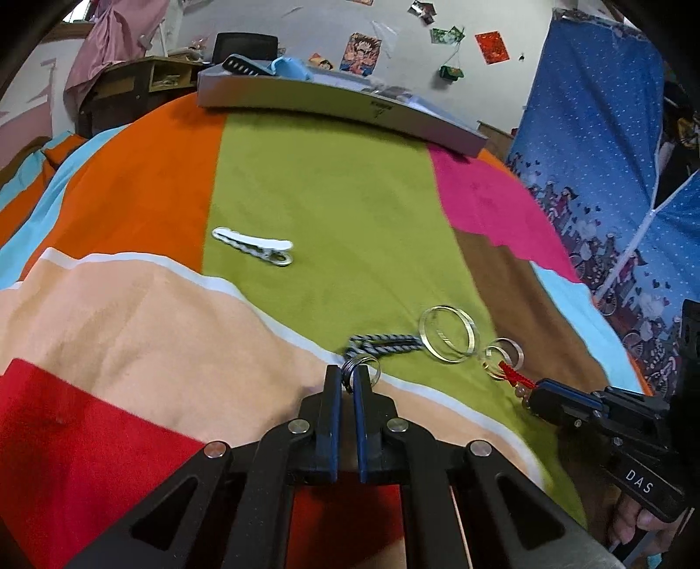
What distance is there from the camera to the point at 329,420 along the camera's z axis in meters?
0.078

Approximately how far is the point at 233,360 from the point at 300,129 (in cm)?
21.6

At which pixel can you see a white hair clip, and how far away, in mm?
(254, 245), 159 mm

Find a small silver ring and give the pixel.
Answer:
(363, 367)

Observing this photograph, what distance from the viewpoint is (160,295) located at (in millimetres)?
105

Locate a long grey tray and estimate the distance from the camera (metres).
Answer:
(341, 107), 0.213 metres

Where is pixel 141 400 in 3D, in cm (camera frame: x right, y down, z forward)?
(-7.8, 3.8, 7.6)

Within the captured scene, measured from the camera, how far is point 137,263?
4.29 inches

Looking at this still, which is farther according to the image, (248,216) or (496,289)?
(496,289)

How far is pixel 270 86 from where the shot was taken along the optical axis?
17.7 cm

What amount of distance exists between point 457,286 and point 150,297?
21.0 centimetres

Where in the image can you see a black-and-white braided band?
[385, 344]

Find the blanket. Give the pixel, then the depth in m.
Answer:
[333,210], 0.207 m

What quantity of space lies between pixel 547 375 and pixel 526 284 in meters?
0.110

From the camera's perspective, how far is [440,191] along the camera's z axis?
25.0 centimetres

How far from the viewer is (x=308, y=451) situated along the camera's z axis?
67 mm

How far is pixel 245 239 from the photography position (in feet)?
0.526

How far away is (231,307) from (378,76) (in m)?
2.303

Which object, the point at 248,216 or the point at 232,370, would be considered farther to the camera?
the point at 248,216

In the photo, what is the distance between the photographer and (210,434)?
82mm

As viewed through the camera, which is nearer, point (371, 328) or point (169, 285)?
point (169, 285)

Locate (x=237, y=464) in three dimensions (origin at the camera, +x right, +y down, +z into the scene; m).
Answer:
(-0.030, 0.046, 0.061)

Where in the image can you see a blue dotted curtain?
(613, 153)
